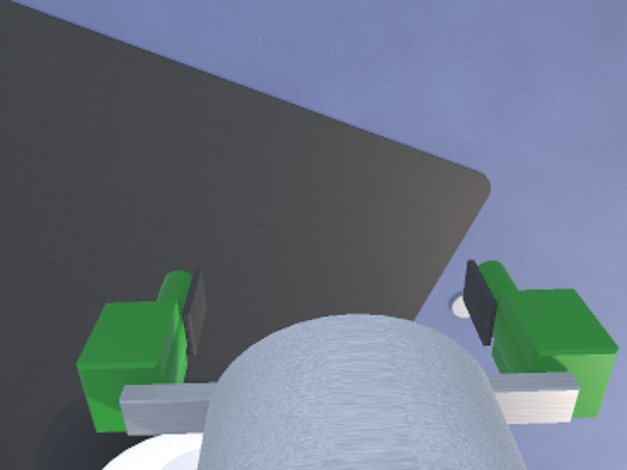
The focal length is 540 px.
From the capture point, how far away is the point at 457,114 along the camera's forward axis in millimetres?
287

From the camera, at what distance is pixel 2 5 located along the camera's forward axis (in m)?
0.24

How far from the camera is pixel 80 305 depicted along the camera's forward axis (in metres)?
0.33

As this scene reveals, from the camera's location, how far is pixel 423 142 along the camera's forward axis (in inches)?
11.57

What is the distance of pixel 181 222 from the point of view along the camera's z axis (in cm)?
30.6

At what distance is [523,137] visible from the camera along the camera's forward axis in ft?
0.97

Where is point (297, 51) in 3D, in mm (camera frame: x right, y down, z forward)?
(-8, -92, 264)

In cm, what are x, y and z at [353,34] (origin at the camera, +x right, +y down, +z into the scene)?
(2.0, -9.9, 26.2)

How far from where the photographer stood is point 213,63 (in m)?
0.26

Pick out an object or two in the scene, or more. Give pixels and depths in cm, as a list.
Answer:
- coin (459,307): 35.2 cm

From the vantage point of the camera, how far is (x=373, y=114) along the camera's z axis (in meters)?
0.28
